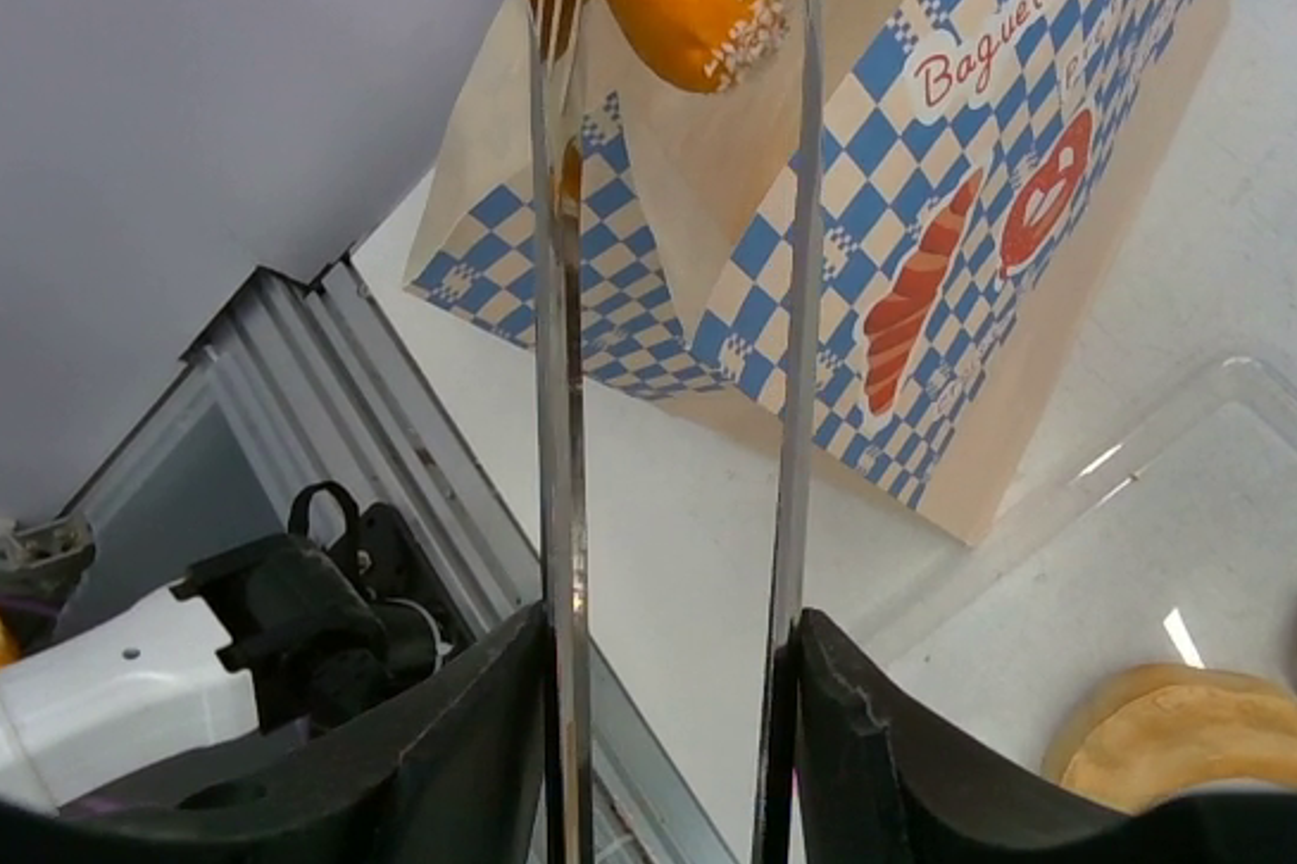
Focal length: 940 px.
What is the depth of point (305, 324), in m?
0.654
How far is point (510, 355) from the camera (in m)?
0.572
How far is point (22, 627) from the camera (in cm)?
68.9
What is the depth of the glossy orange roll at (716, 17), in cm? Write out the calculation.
Real size ≈ 2.9 cm
Edges: (615, 17), (788, 17)
Apparent size = 788 - 615 = 173 px
Depth = focal length × real size / apparent size = 940 × 2.9 / 173 = 15.8 cm
